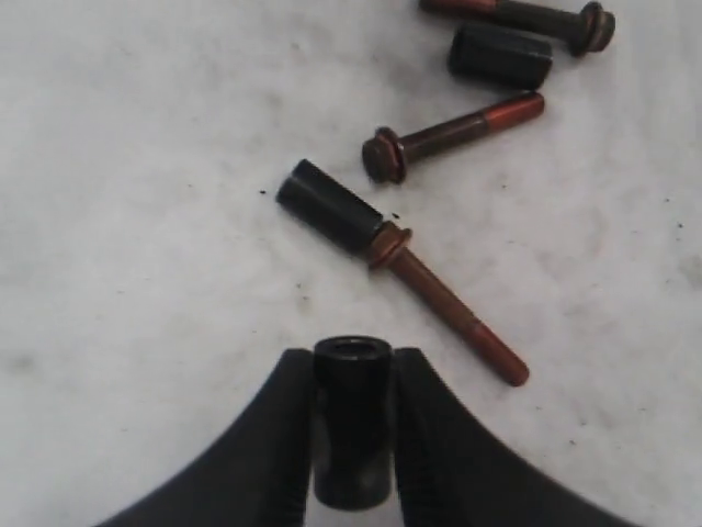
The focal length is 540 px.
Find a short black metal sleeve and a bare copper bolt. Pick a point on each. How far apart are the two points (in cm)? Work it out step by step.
Short black metal sleeve: at (310, 194), depth ≈ 17.7 cm
Bare copper bolt: at (388, 154), depth ≈ 18.4 cm
Gap in the image plane ≈ 3.0 cm
Depth gap = 18.4 - 17.7 = 0.7 cm
Total distance = √(gap in the image plane² + depth gap²) = √(3.0² + 0.7²) = 3.1 cm
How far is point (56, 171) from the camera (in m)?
0.176
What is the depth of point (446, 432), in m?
0.083
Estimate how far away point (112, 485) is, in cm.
16.8
